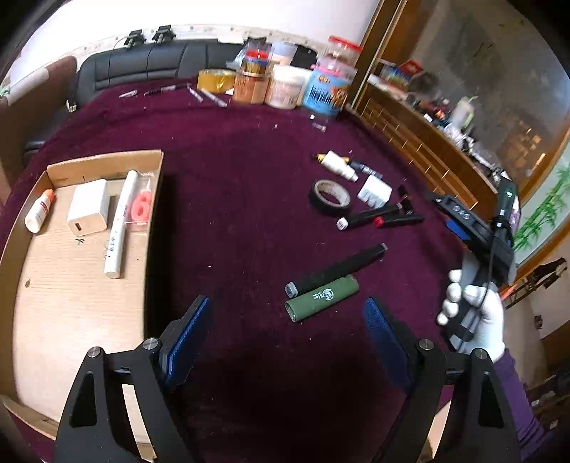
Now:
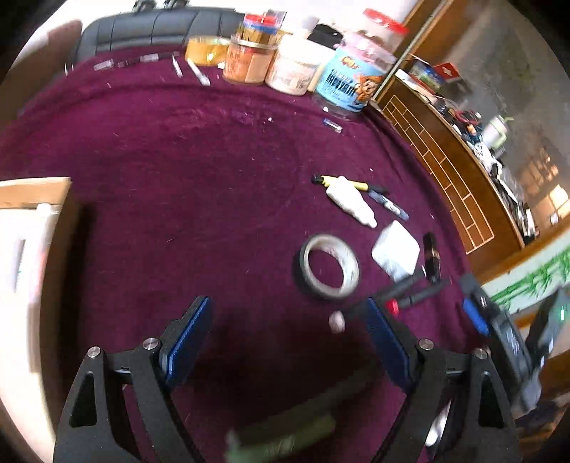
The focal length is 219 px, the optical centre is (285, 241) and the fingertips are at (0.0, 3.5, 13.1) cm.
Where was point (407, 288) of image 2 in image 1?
[388, 213]
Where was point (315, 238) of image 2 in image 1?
[320, 180]
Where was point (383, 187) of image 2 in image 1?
[361, 161]
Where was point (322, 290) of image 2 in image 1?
[329, 203]
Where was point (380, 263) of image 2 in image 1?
[364, 200]
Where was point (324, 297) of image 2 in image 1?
[330, 206]
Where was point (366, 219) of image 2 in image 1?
[350, 176]
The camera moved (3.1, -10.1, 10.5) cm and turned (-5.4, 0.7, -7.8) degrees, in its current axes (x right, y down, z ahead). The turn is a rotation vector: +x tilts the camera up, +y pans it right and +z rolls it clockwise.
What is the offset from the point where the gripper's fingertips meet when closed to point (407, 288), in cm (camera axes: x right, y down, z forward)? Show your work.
In image 1: (388, 213)
Lens distortion: too large to triangulate
Depth by eye ≈ 20.0 cm
Right of the camera ≈ 12.8 cm
Down from the camera ≈ 5.0 cm
From the fingertips = (right, down, depth) − fingertips = (12.8, 5.0, 20.0) − (0.0, 3.5, 13.1) = (12.8, 1.5, 6.9) cm
Between the fingers? no
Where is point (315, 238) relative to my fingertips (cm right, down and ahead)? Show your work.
In image 1: (320, 180)
Lens distortion: small
Corrected for the turn = (320, 180) rotated by (5.4, -0.7, 7.8) degrees = (328, 163)
Disparity in y = 163 − 238 = -75 px
Pixels from centre = 163 − 241 = -78 px
Depth = (focal length × move down − pixels from centre × move ahead) ÷ disparity = (219 × (-10.1) − (-78) × 10.5) ÷ (-75) = (-2211.9 − (-819)) ÷ (-75) = -1392.9 ÷ (-75) = 18.6 cm
Right of the camera = (x − centre x) × depth ÷ focal length = (315 − 285) × 18.6 ÷ 219 = 2.5 cm
Down from the camera = (y − centre y) × depth ÷ focal length = (238 − 241) × 18.6 ÷ 219 = -0.3 cm
From the fingertips = (right, down, depth) − fingertips = (2.5, -0.3, 18.6) − (0.0, 3.5, 13.1) = (2.5, -3.8, 5.5) cm
Between the fingers? no
